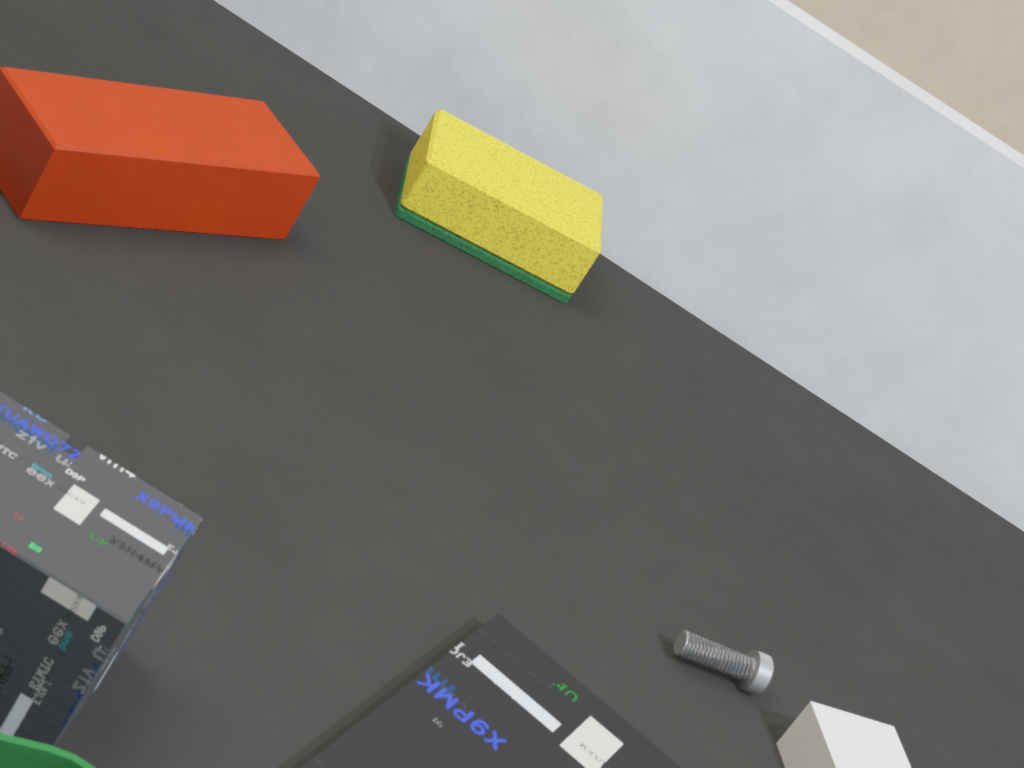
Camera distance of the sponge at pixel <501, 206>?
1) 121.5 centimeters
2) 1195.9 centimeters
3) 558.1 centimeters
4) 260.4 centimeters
1
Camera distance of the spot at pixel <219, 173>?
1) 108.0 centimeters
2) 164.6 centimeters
1
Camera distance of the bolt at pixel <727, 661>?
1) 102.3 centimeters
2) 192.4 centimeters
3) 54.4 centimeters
1
